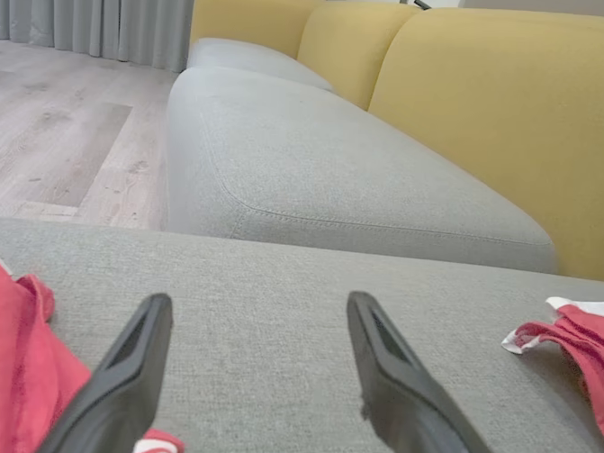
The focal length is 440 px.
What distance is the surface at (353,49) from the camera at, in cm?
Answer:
180.4
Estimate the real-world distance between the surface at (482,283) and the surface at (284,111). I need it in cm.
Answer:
62.6
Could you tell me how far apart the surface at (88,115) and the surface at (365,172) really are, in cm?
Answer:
158.7
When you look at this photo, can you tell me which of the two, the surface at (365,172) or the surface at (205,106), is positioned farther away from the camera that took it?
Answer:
surface at (205,106)
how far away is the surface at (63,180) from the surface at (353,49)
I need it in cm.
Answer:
119.0
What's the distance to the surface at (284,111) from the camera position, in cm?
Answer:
91.7
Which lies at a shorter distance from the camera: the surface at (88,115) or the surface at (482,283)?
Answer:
surface at (482,283)
